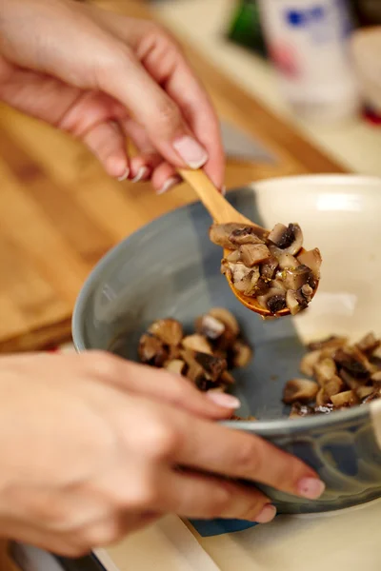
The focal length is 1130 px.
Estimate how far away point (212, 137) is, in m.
0.638
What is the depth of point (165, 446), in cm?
43.7
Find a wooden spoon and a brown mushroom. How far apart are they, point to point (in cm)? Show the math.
Wooden spoon: at (226, 216), depth: about 59.2 cm
Brown mushroom: at (234, 235), depth: about 56.7 cm
Offset in the image plane: about 1.2 cm
Depth offset = 59.2 - 56.7 = 2.5 cm
Total distance = sqrt(offset in the image plane^2 + depth offset^2) = sqrt(1.2^2 + 2.5^2) = 2.8 cm
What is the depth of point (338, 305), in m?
0.614
